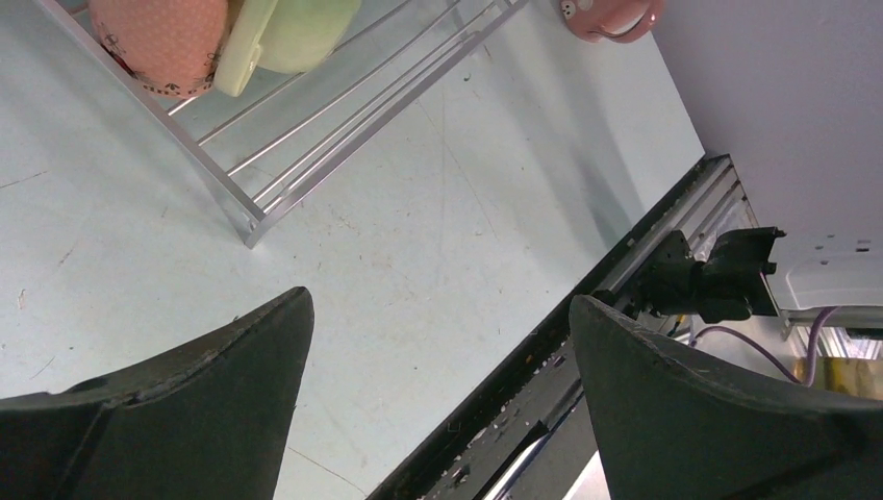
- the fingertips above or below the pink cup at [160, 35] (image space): Below.
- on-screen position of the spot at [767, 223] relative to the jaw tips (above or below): Above.
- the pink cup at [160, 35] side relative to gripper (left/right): Left.
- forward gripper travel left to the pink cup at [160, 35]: 6 inches.
